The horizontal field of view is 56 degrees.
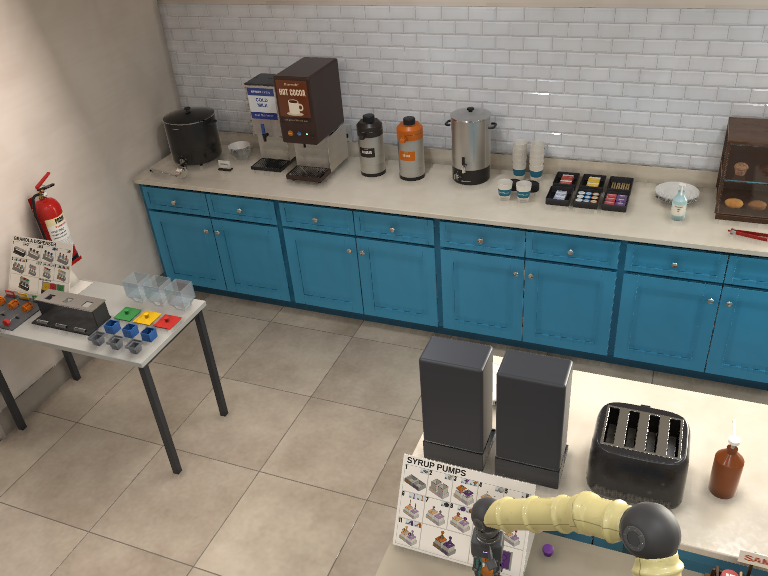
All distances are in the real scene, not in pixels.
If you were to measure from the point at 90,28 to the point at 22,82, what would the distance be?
607 millimetres

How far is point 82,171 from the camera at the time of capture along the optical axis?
436.4 centimetres

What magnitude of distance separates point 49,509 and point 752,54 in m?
4.175

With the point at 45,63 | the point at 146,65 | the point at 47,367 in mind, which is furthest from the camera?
the point at 146,65

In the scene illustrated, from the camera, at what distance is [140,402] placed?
425.8cm

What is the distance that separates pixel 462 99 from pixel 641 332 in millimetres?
1692

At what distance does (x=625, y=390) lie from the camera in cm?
272.3

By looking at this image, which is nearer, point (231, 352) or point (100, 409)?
point (100, 409)

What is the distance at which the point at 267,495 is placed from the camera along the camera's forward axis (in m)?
3.595

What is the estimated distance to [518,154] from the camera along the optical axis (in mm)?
4207

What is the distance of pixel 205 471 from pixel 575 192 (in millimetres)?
2528

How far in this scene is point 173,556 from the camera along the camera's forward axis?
333.3 cm

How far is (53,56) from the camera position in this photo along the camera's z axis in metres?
4.044

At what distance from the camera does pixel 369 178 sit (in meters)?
4.489

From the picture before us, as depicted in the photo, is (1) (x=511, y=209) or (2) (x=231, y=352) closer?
(1) (x=511, y=209)

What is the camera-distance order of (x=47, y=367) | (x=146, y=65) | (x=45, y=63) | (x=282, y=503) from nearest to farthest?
1. (x=282, y=503)
2. (x=45, y=63)
3. (x=47, y=367)
4. (x=146, y=65)

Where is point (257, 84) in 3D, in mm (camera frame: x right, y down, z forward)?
(-781, -1257, 4487)

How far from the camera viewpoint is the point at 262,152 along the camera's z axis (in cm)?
480.9

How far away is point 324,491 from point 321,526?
211 mm

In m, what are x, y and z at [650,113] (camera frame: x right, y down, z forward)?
(1.452, -0.951, 3.960)

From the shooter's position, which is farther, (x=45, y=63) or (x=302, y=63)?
(x=302, y=63)

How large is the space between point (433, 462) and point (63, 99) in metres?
3.177

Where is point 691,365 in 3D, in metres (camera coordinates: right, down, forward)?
(1.675, 0.422, 3.959)
